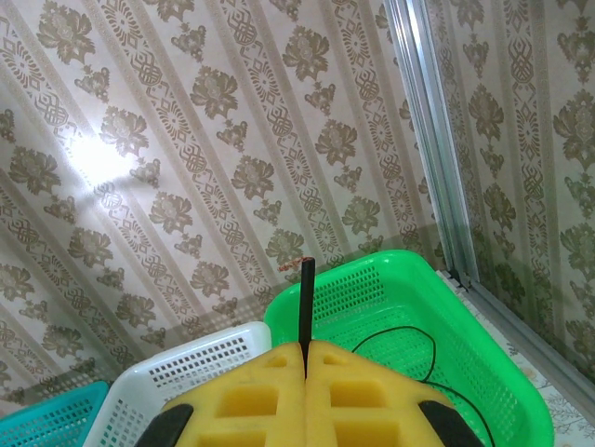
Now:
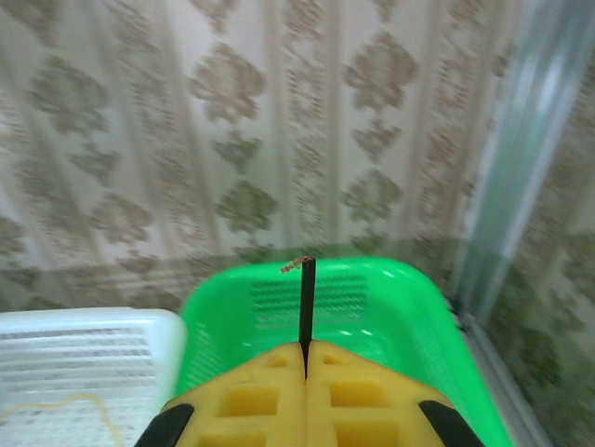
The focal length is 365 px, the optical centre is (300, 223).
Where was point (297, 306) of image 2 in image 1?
[336, 302]
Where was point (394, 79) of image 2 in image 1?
[345, 141]
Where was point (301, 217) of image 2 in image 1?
[321, 241]
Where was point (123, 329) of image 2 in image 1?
[230, 341]
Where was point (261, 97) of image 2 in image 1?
[272, 176]
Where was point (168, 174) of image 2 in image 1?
[232, 239]
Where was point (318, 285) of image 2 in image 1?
[344, 283]
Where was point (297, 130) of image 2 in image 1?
[300, 188]
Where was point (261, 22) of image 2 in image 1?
[262, 138]
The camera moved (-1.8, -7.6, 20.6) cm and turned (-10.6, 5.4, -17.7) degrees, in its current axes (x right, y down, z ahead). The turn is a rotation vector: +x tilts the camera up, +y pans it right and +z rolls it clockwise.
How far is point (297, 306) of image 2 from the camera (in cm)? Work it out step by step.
Same point in image 1: (336, 302)
Lens distortion: small
Corrected for the turn = (336, 302) rotated by (10.6, -5.4, 17.7) degrees = (287, 236)
Parallax in y = 236 - 306 = -70 px
Pixels from centre = 236 - 223 = 13 px
Depth = (focal length · move down - pixels from centre · move ahead) / parallax = (365 · (-7.6) - 13 · 20.6) / (-70) = (-2774 - 267.8) / (-70) = -3041.8 / (-70) = 43.5 cm
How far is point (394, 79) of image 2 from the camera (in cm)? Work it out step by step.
Same point in image 1: (345, 141)
Lens distortion: small
Corrected for the turn = (345, 141) rotated by (10.6, -5.4, 17.7) degrees = (347, 82)
Parallax in x = 347 - 394 = -47 px
Pixels from centre = 347 - 300 = 47 px
Depth = (focal length · move right - pixels from centre · move ahead) / parallax = (365 · (-1.8) - 47 · 20.6) / (-47) = (-657 - 968.2) / (-47) = -1625.2 / (-47) = 34.6 cm
